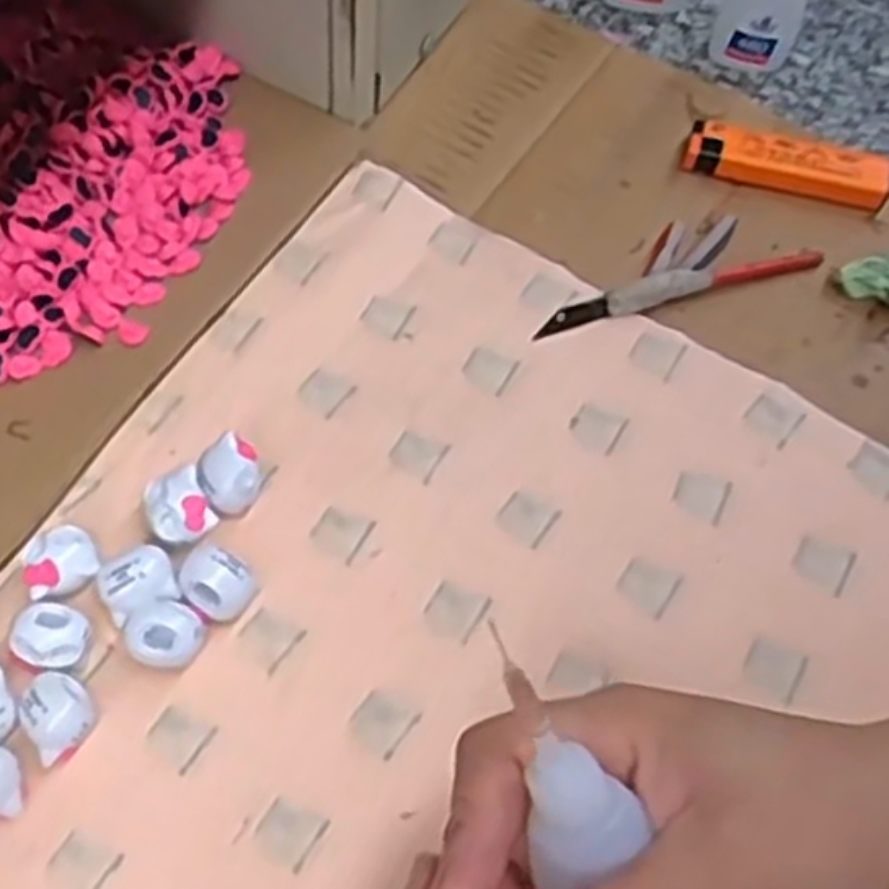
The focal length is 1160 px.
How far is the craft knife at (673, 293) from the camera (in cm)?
45.2
